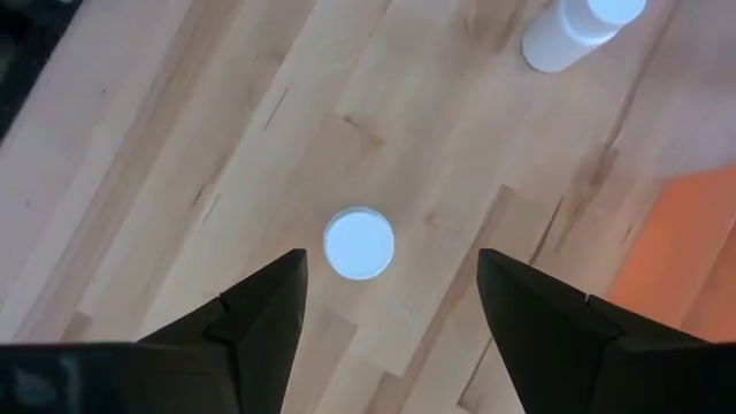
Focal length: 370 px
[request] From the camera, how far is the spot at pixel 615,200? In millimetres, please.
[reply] approximately 276 mm
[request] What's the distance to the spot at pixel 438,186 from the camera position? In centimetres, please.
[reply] approximately 27.1 cm
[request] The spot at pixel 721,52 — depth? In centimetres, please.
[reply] approximately 27.8 cm
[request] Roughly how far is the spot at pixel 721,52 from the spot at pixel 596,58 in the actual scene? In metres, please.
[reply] approximately 0.096 m
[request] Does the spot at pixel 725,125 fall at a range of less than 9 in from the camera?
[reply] no
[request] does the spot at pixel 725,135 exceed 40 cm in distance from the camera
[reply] no
